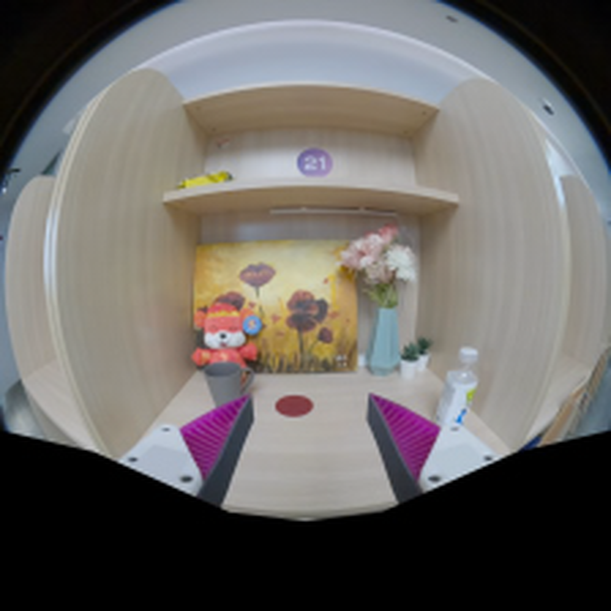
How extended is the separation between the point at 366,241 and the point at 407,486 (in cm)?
56.1

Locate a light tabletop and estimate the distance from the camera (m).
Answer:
[306,465], 0.346 m

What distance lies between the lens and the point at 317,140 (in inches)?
26.70

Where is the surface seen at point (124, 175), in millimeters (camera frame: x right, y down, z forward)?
(-351, -248, 299)

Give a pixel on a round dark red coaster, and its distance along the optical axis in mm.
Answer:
(295, 405), 535 mm

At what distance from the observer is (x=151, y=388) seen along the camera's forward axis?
1.425 feet

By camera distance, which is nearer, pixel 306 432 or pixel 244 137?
pixel 306 432

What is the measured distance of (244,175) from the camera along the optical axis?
697mm

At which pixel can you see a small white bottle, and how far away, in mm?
[462, 388], 348 mm

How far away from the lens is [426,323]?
713 millimetres

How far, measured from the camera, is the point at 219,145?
2.194 ft

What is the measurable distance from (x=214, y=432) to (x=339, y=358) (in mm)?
617

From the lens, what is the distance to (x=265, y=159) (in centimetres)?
68.8

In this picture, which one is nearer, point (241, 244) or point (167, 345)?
point (167, 345)

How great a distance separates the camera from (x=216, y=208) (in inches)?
25.10

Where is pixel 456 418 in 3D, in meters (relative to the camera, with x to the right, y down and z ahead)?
(0.298, 0.225, 0.359)

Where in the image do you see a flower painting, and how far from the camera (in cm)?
(287, 306), 69.8 cm

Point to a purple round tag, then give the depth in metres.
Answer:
(315, 165), 0.684 metres

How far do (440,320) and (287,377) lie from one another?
487 millimetres

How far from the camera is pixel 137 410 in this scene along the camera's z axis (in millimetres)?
367

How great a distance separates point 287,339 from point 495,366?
56.0 centimetres

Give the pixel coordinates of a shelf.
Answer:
(306, 197)

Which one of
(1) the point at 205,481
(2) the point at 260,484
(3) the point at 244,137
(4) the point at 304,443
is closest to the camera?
(1) the point at 205,481
